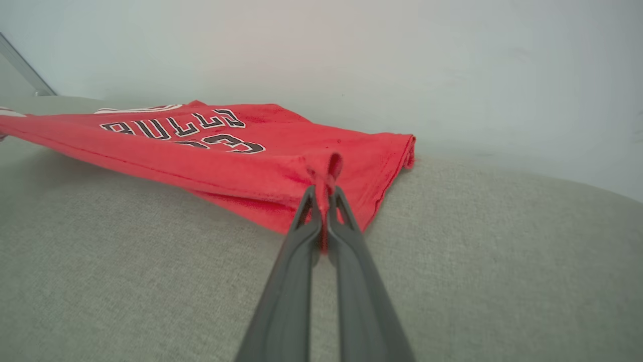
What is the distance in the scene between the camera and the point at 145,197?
0.817 ft

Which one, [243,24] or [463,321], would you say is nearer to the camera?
[463,321]

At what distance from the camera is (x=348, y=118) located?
0.467 meters

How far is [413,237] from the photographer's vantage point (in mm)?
217

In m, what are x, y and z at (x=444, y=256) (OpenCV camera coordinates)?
(0.105, 0.067, 0.204)

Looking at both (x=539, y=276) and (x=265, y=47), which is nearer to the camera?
(x=539, y=276)

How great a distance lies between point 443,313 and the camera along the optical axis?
0.174 meters

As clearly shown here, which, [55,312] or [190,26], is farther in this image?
[190,26]

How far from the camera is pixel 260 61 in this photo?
0.430m

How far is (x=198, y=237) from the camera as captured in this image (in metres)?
0.216

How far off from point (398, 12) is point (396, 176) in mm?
230

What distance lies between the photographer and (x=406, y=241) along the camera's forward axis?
8.39 inches

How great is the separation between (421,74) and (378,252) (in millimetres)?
300

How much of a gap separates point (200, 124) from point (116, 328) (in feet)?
0.801

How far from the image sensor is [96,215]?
0.234 metres

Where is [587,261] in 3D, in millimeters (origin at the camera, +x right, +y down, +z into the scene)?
(237, 75, 202)

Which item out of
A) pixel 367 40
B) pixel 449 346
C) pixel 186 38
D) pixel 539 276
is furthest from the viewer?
pixel 186 38

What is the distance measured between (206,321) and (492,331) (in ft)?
0.663

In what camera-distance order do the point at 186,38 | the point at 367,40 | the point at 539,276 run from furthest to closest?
1. the point at 186,38
2. the point at 367,40
3. the point at 539,276

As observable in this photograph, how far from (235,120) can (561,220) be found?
15.98 inches

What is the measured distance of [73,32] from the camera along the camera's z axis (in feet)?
1.611

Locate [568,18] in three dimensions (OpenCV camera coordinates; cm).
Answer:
(30.4, -19.3, 27.8)

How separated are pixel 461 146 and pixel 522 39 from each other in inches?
7.20
